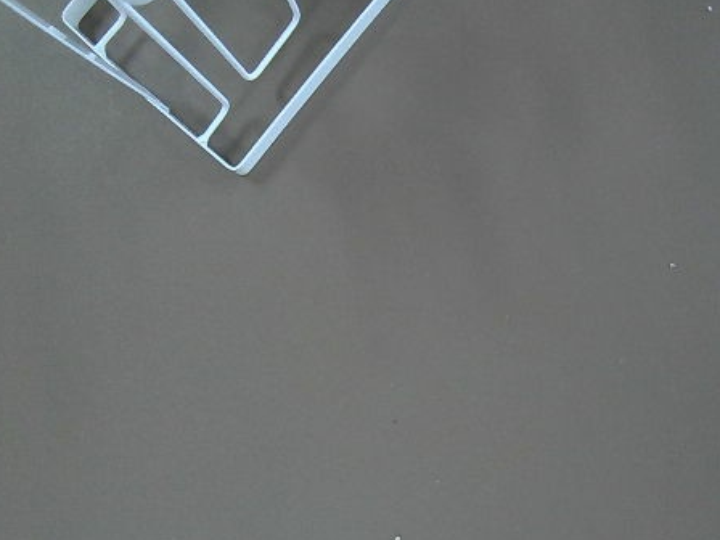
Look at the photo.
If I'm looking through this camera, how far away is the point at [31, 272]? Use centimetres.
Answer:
43.5 cm.
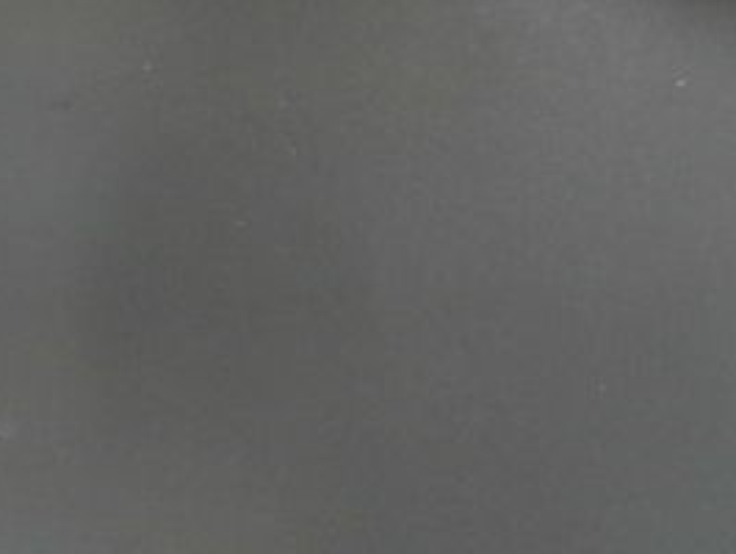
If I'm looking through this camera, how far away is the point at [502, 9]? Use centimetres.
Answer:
36.7 cm.
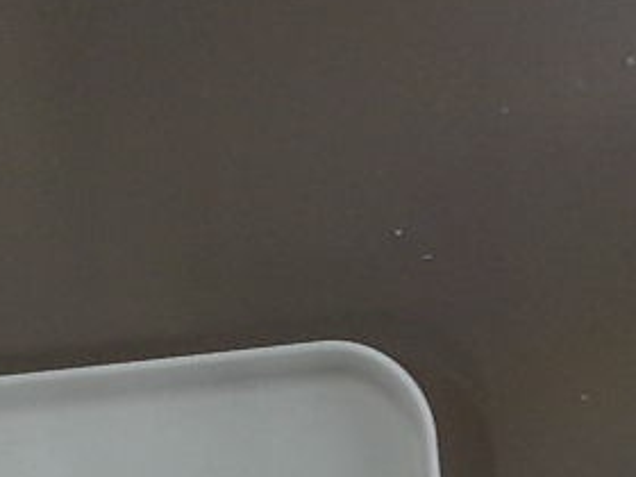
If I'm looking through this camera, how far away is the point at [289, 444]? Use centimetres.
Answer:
35.5 cm.
